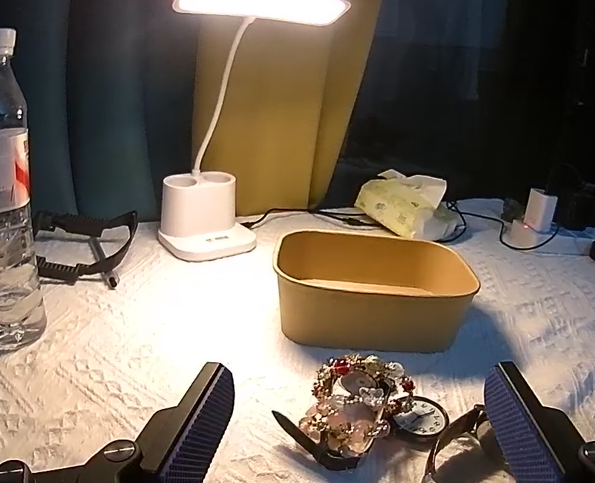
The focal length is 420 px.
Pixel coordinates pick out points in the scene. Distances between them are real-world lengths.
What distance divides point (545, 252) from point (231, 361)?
485 mm

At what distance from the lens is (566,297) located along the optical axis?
408mm

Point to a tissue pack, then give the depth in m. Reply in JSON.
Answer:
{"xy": [397, 203], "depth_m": 0.530}

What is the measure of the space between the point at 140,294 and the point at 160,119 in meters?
0.25

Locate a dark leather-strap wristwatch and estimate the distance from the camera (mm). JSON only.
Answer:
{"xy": [463, 472], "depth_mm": 199}

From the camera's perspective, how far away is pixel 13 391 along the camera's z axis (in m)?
0.22

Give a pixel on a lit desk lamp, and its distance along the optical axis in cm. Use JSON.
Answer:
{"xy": [208, 226], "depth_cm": 47.8}

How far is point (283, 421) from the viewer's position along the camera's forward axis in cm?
21.6

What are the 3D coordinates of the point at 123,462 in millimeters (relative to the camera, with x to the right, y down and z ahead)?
(-37, 44, 72)

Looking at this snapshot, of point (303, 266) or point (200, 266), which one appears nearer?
point (303, 266)

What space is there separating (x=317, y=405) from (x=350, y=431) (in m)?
0.02

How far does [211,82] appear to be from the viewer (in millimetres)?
494

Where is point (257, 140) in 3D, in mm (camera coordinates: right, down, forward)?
(-54, -132, 537)

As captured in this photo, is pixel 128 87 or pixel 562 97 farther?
pixel 562 97

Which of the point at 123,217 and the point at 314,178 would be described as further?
the point at 314,178

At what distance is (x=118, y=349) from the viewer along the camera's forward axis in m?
0.28

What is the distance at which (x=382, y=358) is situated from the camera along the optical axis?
0.30 meters

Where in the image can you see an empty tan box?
[373,289]

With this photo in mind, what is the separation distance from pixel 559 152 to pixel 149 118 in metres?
1.03

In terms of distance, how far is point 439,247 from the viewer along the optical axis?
381 mm

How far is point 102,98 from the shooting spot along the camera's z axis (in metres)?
0.44
